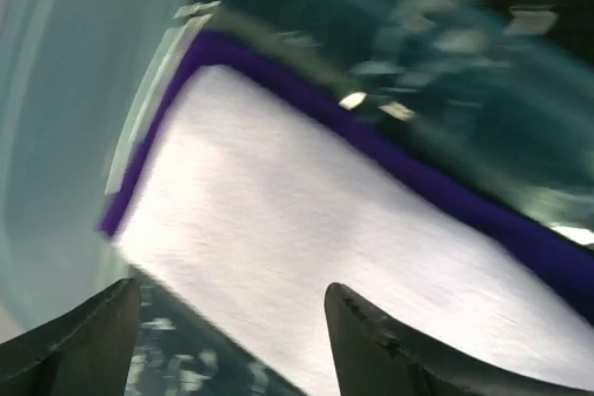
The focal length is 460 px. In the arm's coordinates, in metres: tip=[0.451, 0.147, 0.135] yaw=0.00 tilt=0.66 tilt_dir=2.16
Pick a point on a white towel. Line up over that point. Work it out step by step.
White towel: at (255, 212)
Spot straight below the gripper: (298, 228)
Error right in the image ≈ -0.021 m
Error up in the image ≈ 0.006 m
Image right, in the arm's axes = (cos(yaw), sin(yaw)) = (cos(0.00), sin(0.00)) = (1.000, 0.000)
Image up, in the arm's axes = (-sin(yaw), cos(yaw)) = (0.000, 1.000)
Move = error right × image right + error up × image up = -0.021 × (1.000, 0.000) + 0.006 × (0.000, 1.000) = (-0.021, 0.006) m
Target = tip + move = (0.451, 0.147) + (-0.021, 0.006) = (0.430, 0.153) m
Length of the move = √((-0.021)² + 0.006²) = 0.022 m
Lined up to begin with (within 0.02 m)? 0.022 ≥ 0.02, so no
